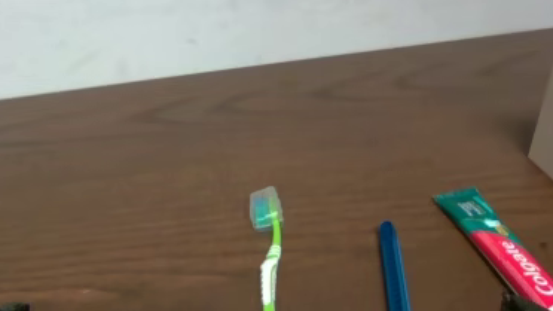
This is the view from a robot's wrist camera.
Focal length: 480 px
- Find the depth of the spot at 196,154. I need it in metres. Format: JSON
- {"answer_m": 0.457}
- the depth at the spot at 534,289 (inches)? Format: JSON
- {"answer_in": 11.1}
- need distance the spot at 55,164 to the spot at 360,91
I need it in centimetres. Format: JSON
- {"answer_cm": 32.9}
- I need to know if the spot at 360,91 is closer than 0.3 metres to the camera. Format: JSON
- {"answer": false}
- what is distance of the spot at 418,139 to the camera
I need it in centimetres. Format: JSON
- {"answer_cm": 45.7}
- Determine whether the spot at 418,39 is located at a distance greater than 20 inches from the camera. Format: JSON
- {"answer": true}
